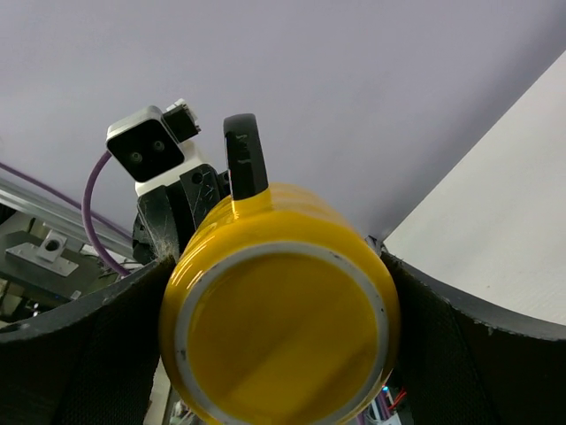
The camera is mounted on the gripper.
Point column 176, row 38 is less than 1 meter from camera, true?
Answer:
yep
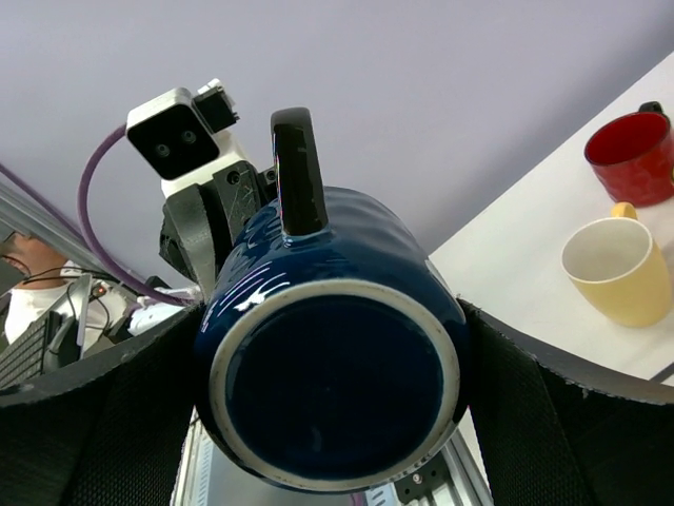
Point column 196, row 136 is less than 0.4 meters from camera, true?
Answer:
yep
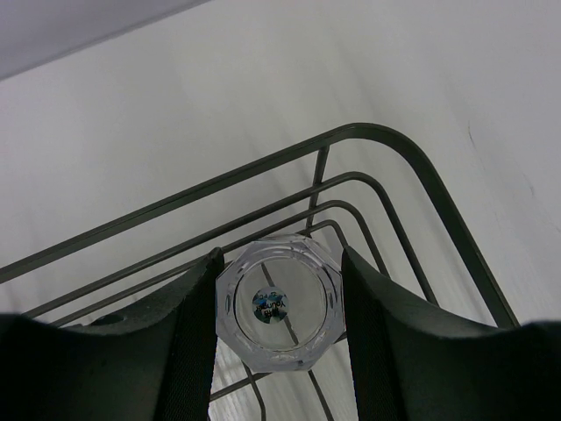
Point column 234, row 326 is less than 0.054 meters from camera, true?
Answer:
nope
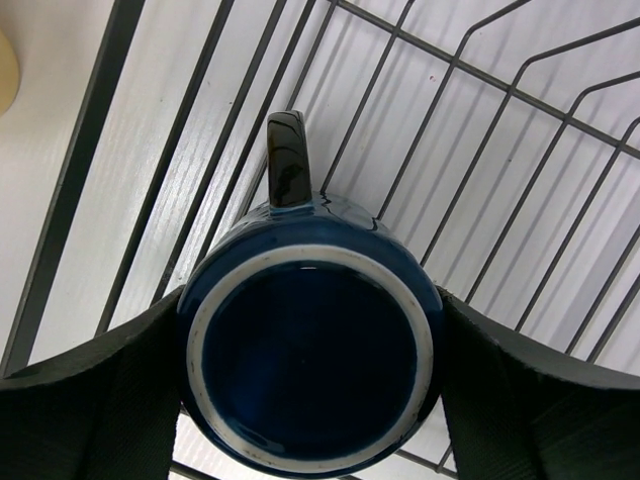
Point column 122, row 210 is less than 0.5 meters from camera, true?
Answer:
yep
